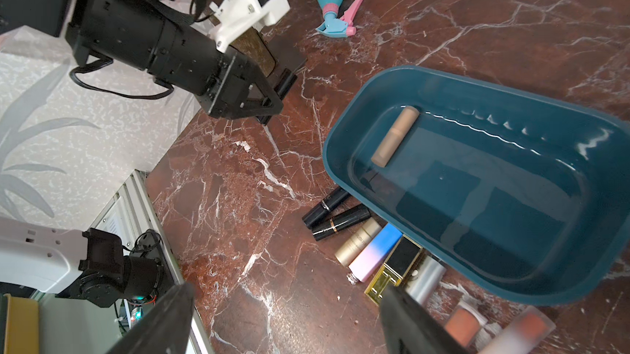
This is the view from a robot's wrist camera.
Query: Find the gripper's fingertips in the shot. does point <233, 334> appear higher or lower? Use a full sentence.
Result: In the shot, point <233, 334> appears lower than the gripper's fingertips.
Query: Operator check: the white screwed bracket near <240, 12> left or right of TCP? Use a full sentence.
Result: For alignment with the white screwed bracket near <240, 12>, the direction of travel is left.
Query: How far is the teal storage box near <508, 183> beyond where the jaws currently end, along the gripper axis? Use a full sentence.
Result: Along the gripper's pointing direction, the teal storage box near <508, 183> lies ahead of the fingertips by 15.9 cm.
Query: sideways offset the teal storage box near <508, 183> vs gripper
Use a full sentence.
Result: The lateral move that lines the hand up with the teal storage box near <508, 183> is 23.5 cm to the right.
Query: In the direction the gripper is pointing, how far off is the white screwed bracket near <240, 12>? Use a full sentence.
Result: The gripper's remaining advance to be level with the white screwed bracket near <240, 12> is 22.2 cm.
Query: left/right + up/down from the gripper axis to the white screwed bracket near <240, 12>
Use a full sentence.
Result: The sideways and vertical offset from the gripper's axis to the white screwed bracket near <240, 12> is 4.7 cm to the left and 9.7 cm up.
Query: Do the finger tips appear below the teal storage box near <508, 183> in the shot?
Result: Yes.
